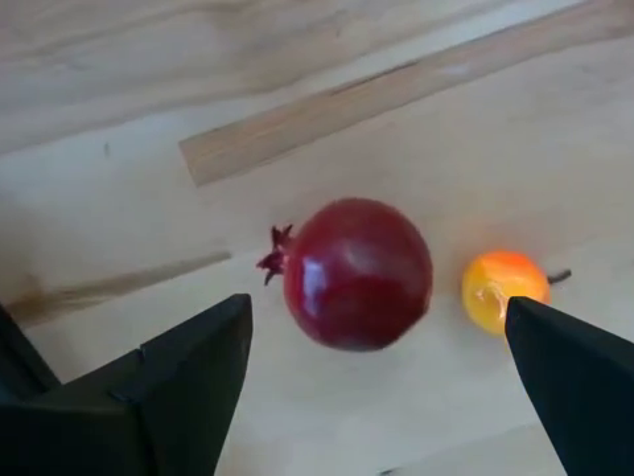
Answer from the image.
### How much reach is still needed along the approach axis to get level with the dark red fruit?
I'd say 1.2 centimetres.

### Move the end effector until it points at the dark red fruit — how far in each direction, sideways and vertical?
0.5 centimetres left and 0.7 centimetres up should do it.

